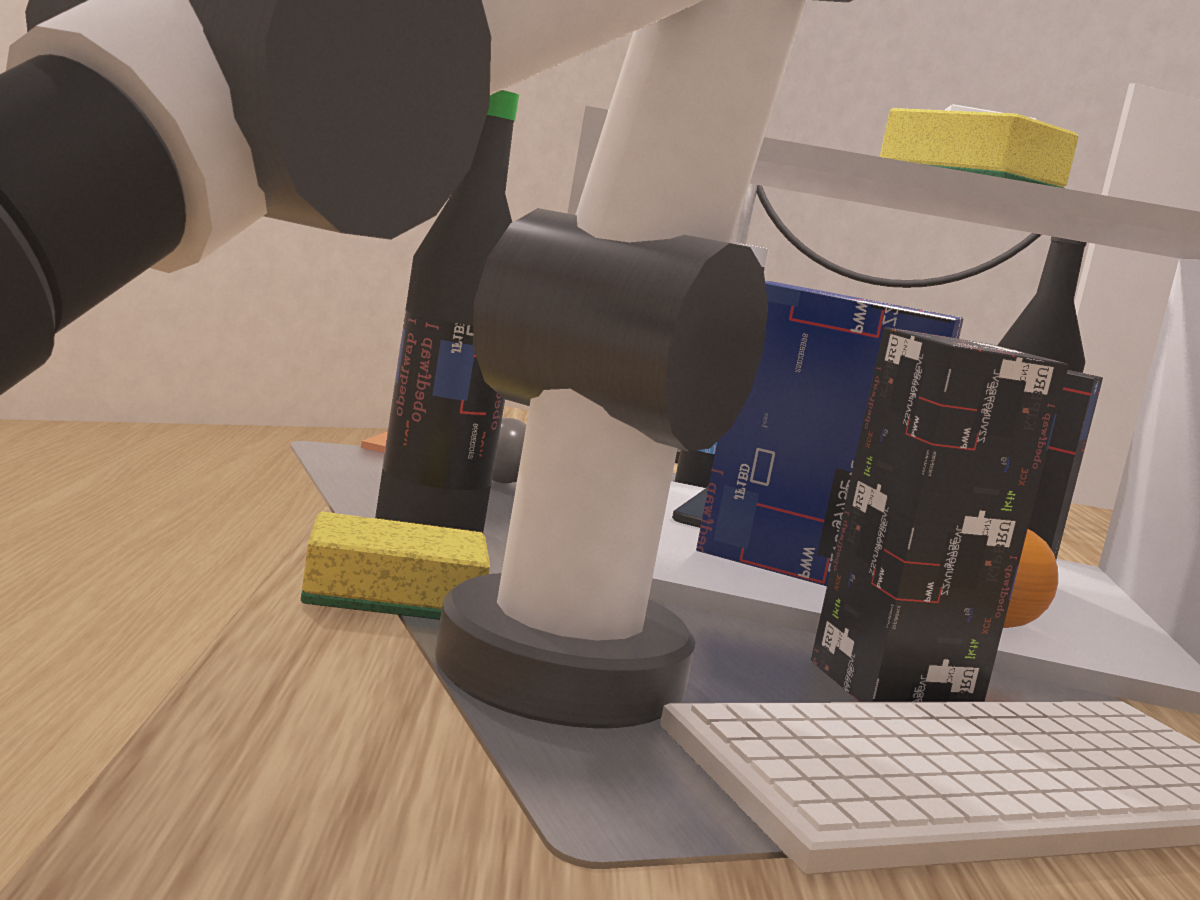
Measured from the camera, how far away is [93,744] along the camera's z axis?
5.807 feet

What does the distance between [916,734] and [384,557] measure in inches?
11.53

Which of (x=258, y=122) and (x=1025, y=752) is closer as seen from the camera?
(x=258, y=122)

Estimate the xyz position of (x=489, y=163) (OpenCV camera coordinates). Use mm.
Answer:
(-72, -186, 792)

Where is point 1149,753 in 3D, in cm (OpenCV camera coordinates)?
(28.1, 15.5, 62.2)

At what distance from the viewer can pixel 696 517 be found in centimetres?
94.0

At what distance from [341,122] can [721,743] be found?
324mm

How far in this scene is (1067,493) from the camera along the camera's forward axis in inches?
36.27

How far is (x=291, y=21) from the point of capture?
0.333 m

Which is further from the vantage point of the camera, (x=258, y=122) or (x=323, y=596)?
(x=323, y=596)

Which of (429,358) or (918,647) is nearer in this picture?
(918,647)

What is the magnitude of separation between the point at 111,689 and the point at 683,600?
1466 millimetres

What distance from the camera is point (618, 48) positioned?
458.1 centimetres

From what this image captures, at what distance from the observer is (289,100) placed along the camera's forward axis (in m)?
0.339

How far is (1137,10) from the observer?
3.383 metres

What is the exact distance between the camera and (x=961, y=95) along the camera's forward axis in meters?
3.801

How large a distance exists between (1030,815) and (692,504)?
18.90 inches
